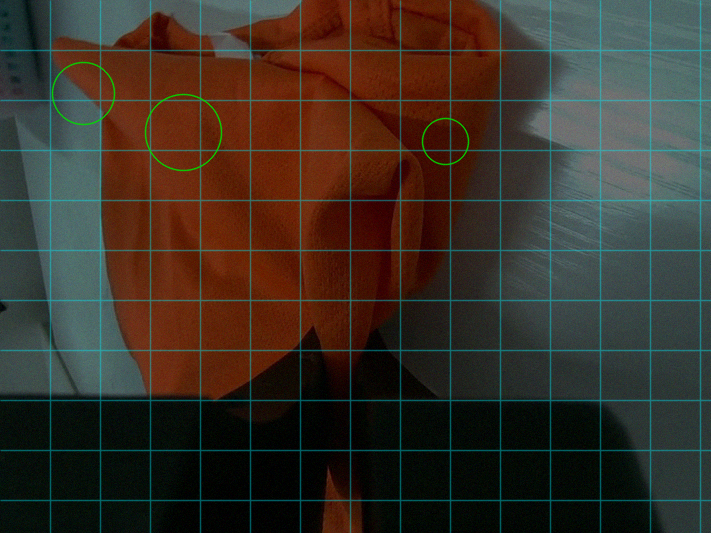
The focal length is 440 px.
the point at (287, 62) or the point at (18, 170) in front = point at (287, 62)
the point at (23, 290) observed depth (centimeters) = 70.3
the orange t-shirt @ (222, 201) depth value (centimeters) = 14.5
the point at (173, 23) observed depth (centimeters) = 19.8
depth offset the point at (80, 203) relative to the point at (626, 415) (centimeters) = 30.6
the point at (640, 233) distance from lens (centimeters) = 8.7
